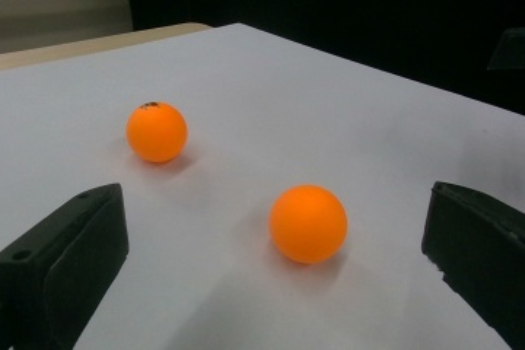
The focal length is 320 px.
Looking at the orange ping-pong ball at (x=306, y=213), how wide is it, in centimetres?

3.7

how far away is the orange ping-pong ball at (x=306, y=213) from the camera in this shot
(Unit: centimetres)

14.9

